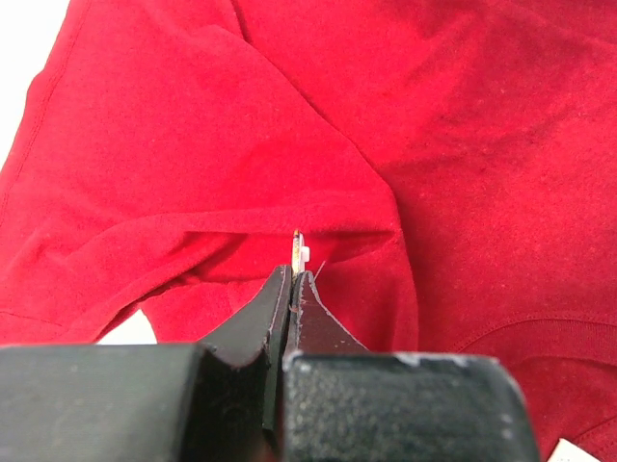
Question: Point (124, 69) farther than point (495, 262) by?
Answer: 135 millimetres

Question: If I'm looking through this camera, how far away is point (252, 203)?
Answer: 269 millimetres

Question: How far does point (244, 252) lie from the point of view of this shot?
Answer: 262 millimetres

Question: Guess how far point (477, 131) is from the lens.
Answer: 227 millimetres

